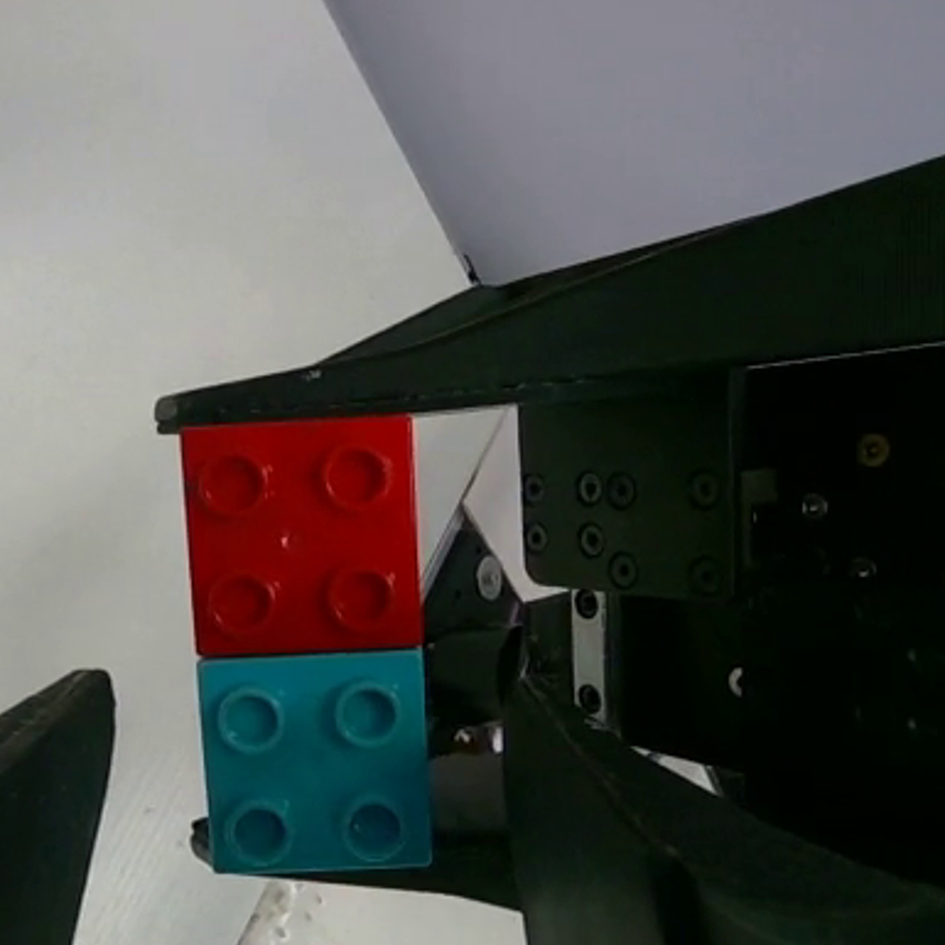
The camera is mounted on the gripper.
Question: Straight-line distance from the fingertips of the gripper to the red brick at x=305, y=541: at most 64 millimetres?
Answer: Yep

Question: To move the teal brick at x=312, y=762 onto the spot where the red brick at x=305, y=541 is, which way and how far in camera left/right, up/down and forward/back?
Answer: 1 millimetre to the left; 31 millimetres up; 3 millimetres back

